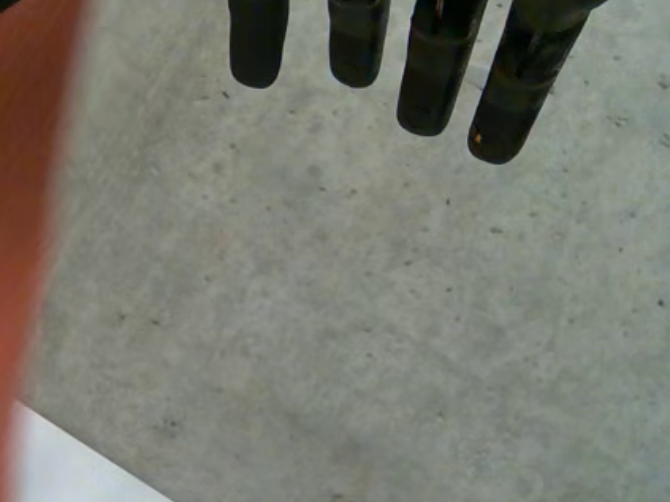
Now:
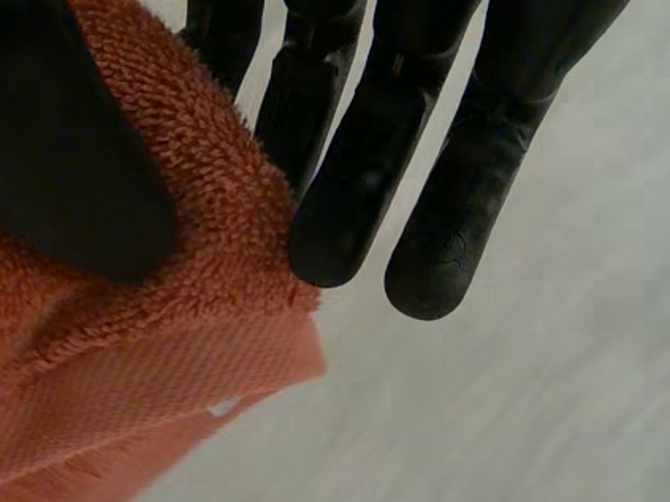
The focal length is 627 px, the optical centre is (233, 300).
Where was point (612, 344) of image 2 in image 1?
[603, 166]
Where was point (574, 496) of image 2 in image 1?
[580, 295]
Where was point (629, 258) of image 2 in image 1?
[613, 88]
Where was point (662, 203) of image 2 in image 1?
[640, 32]
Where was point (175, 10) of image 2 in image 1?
out of view
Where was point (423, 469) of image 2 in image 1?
[456, 295]
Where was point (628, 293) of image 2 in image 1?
[613, 119]
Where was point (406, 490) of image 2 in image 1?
[444, 313]
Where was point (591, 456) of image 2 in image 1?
[592, 261]
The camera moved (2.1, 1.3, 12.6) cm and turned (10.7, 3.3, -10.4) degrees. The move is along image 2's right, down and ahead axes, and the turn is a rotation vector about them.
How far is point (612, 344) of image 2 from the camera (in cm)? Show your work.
In image 1: (603, 166)
Lens distortion: small
Without the rotation = (603, 166) rotated by (-10.7, -3.3, 10.4) degrees = (559, 349)
Parallax in x = 559 − 612 = -53 px
Pixels from centre = 559 − 233 = 326 px
Depth = (focal length × move right − pixels from centre × move ahead) / parallax = (627 × 2.1 − 326 × 12.6) / (-53) = (1316.7 − 4107.6) / (-53) = -2790.9 / (-53) = 52.7 cm
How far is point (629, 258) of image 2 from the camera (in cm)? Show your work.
In image 1: (613, 88)
Lens distortion: small
Without the rotation = (613, 88) rotated by (-10.7, -3.3, 10.4) degrees = (573, 279)
Parallax in x = 573 − 629 = -56 px
Pixels from centre = 573 − 233 = 340 px
Depth = (focal length × move right − pixels from centre × move ahead) / parallax = (627 × 2.1 − 340 × 12.6) / (-56) = (1316.7 − 4284) / (-56) = -2967.3 / (-56) = 53.0 cm
